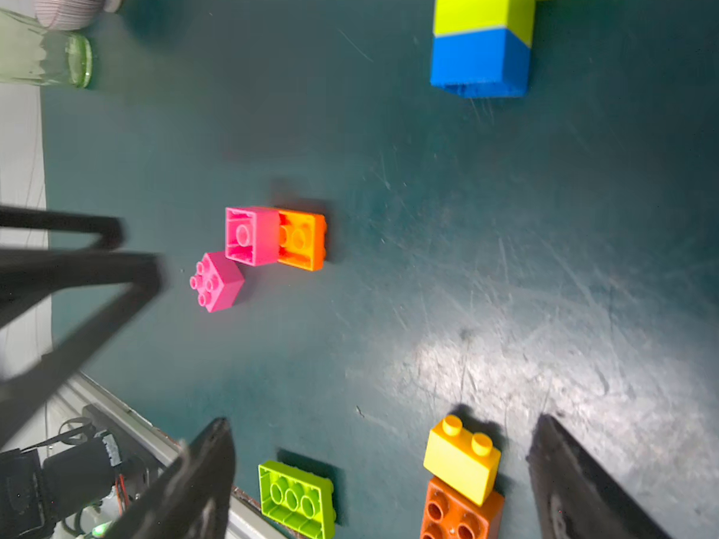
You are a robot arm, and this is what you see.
Which way should the blue brick located at (479, 67) slide to get closer to the centre of the photo, left or right?
left
If each half of the frame held a separate inventory, which half's inventory, left or right, would be missing the blue brick located at (479, 67)?
left
Is the gripper's horizontal pixel coordinate smaller or larger than the yellow brick located at (464, 457)'s, when x is measured from the left edge of the camera image?
smaller
